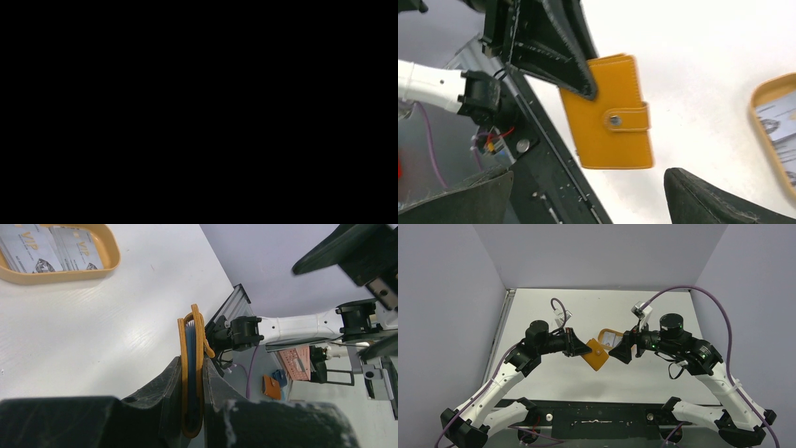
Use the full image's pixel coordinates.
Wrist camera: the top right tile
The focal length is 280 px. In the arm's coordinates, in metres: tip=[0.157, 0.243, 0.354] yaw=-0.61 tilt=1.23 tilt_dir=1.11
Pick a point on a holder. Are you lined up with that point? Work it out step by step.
Holder: at (611, 119)
Spot straight below the gripper: (669, 210)
Error right in the picture ≈ -0.012 m
Error up in the picture ≈ 0.060 m
Picture right, in the arm's axes = (cos(yaw), sin(yaw)) = (cos(-0.61), sin(-0.61)) = (0.820, -0.573)
Picture up, in the arm's axes = (-sin(yaw), cos(yaw)) = (0.573, 0.820)
Move = error right * picture right + error up * picture up = -0.012 * (0.820, -0.573) + 0.060 * (0.573, 0.820) = (0.025, 0.056) m
New position = tip + move = (0.157, 0.243) + (0.025, 0.056) = (0.182, 0.299) m
Distance to move = sqrt(0.025^2 + 0.056^2) = 0.061 m
Lined up (within 0.02 m)? 0.061 >= 0.02, so no
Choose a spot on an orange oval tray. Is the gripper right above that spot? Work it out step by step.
Orange oval tray: at (761, 93)
Spot straight below the gripper: (669, 210)
Error right in the picture ≈ 0.156 m
Error up in the picture ≈ 0.170 m
Picture right, in the arm's axes = (cos(yaw), sin(yaw)) = (cos(-0.61), sin(-0.61)) = (0.820, -0.573)
Picture up, in the arm's axes = (-sin(yaw), cos(yaw)) = (0.573, 0.820)
Move = error right * picture right + error up * picture up = 0.156 * (0.820, -0.573) + 0.170 * (0.573, 0.820) = (0.225, 0.050) m
New position = tip + move = (0.157, 0.243) + (0.225, 0.050) = (0.382, 0.293) m
Distance to move = sqrt(0.225^2 + 0.050^2) = 0.230 m
Lined up (within 0.02 m)? 0.230 >= 0.02, so no
